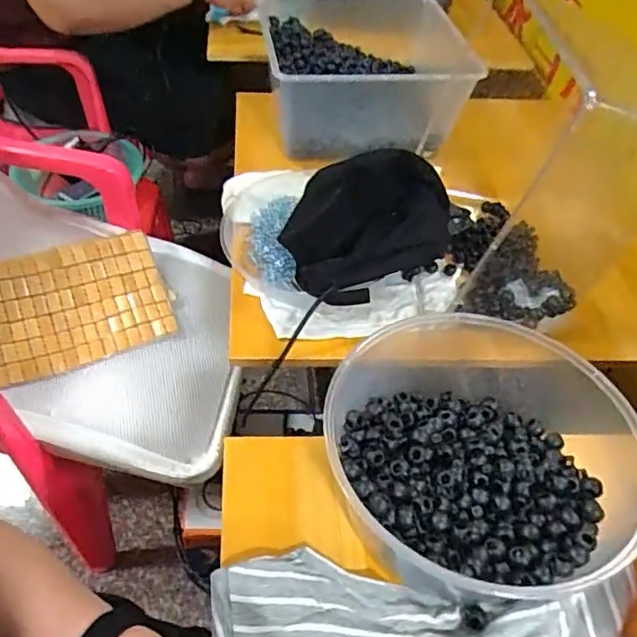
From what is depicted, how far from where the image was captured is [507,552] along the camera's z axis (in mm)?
416

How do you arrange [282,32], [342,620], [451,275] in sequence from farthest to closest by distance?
[282,32] > [451,275] > [342,620]

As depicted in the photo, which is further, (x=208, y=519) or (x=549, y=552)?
(x=208, y=519)

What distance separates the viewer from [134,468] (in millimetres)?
689

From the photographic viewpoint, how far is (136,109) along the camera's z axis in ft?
3.835

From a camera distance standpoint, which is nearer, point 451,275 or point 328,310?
point 328,310

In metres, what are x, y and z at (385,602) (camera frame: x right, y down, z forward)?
(0.049, 0.209, 0.415)

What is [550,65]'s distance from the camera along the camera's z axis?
3.687 feet

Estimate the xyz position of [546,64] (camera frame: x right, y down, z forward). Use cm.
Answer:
(42.6, -47.8, 112.0)

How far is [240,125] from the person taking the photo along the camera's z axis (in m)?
1.065

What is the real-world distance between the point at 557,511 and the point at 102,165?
2.495 ft

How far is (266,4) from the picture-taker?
102.6cm

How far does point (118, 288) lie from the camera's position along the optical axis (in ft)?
2.746

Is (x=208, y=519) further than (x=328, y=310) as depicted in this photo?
Yes

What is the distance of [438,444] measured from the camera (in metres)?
0.469

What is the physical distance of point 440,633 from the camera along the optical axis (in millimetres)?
406

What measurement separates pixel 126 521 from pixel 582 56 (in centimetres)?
119.5

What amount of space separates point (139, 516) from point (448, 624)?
0.716 meters

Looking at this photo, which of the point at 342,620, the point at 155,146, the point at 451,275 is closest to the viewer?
the point at 342,620

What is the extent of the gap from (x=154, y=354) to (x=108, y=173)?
0.998ft

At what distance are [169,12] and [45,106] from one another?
1.408 ft

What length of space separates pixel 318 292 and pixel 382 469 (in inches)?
9.17

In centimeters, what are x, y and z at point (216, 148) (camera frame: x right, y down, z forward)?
(-23.0, -38.0, 126.2)
